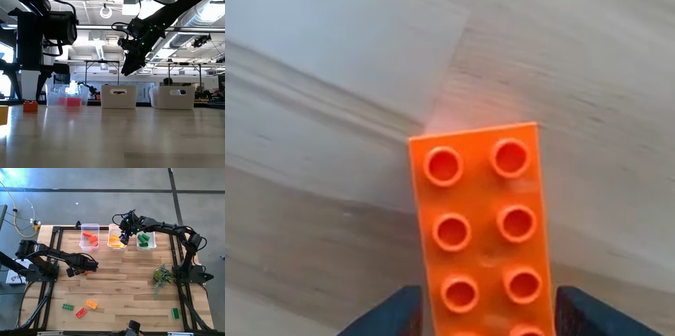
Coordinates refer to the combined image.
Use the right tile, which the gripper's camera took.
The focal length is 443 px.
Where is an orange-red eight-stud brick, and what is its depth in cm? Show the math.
Location: (480, 227)
Opposite edges: (422, 257), (547, 241)
Apparent size = sqrt((547 - 422)^2 + (257 - 241)^2) = 126 px
Actual size ≈ 3.1 cm
Distance = focal length * actual size / apparent size = 443 * 3.1 / 126 = 10.9 cm
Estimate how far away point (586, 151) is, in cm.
12.2
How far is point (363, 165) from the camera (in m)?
0.120
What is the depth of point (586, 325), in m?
0.087
